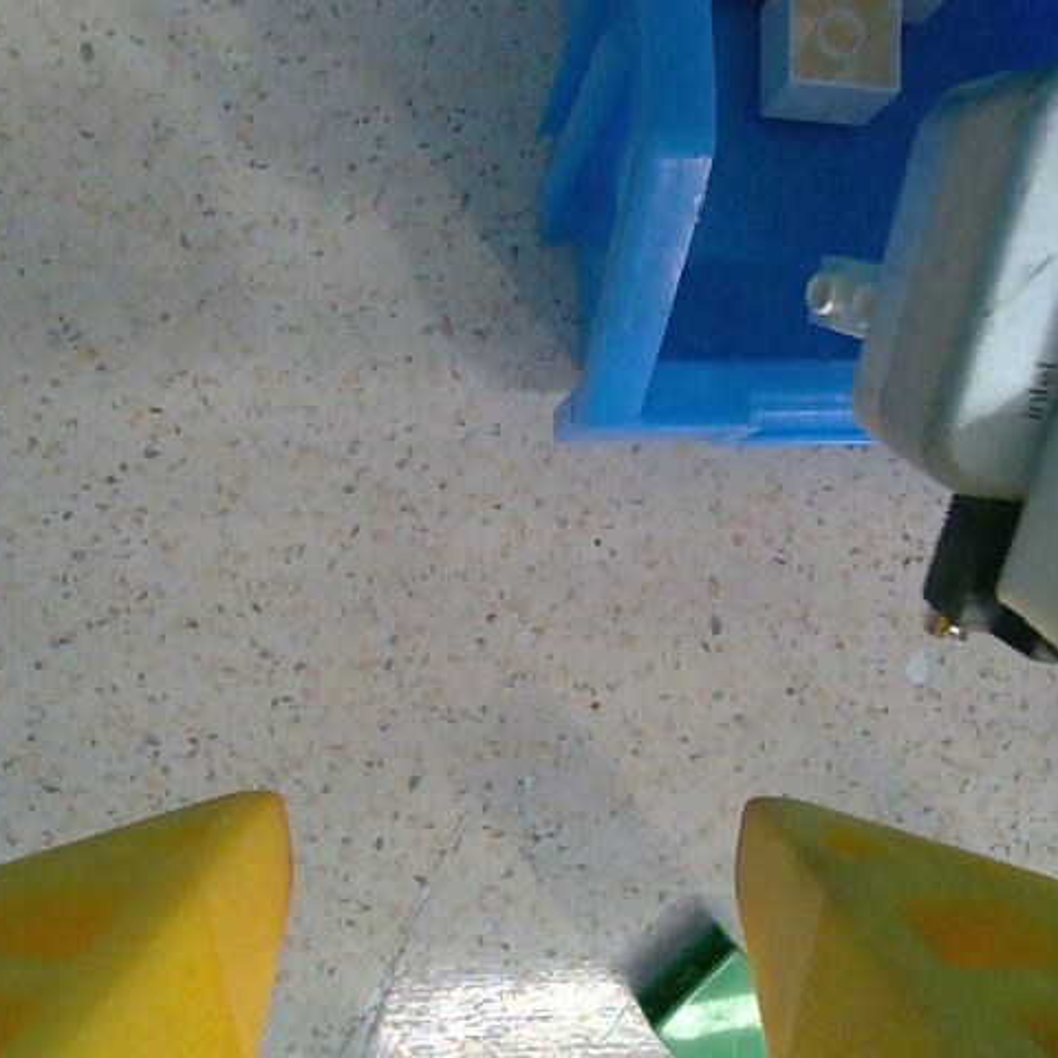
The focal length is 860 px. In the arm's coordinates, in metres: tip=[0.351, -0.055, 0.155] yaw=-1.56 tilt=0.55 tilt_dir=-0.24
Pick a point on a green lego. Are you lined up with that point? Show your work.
Green lego: at (699, 1003)
Spot straight below the gripper: (437, 684)
Gap right in the picture ≈ 0.070 m
Gap up in the picture ≈ -0.084 m
Picture right, in the arm's axes = (cos(yaw), sin(yaw)) = (cos(-1.56), sin(-1.56)) = (0.011, -1.000)
Picture up, in the arm's axes = (-sin(yaw), cos(yaw)) = (1.000, 0.011)
Move = gap right · picture right + gap up · picture up = 0.070 · (0.011, -1.000) + (-0.084) · (1.000, 0.011) = (-0.083, -0.071) m
Goal = tip + move = (0.351, -0.055) + (-0.083, -0.071) = (0.268, -0.126) m
Distance to move = √((-0.083)² + (-0.071)²) = 0.109 m
Lined up (within 0.02 m)? 0.109 ≥ 0.02, so no
